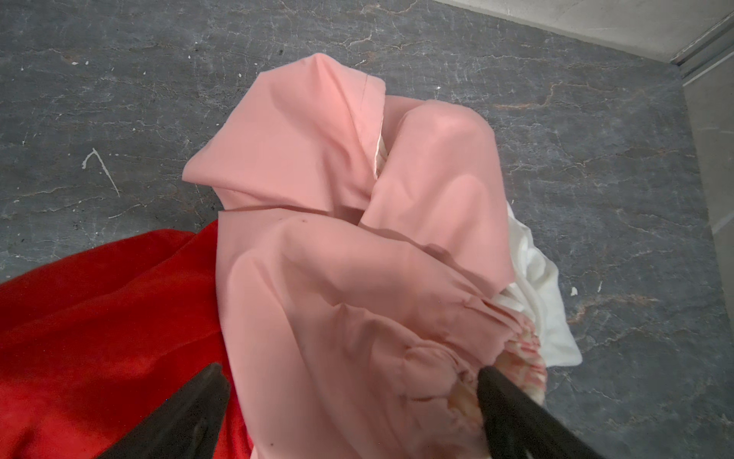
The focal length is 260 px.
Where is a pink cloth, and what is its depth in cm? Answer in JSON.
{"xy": [363, 268], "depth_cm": 15.0}
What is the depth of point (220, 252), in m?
0.15
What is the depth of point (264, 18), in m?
0.37
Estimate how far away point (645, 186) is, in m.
0.34
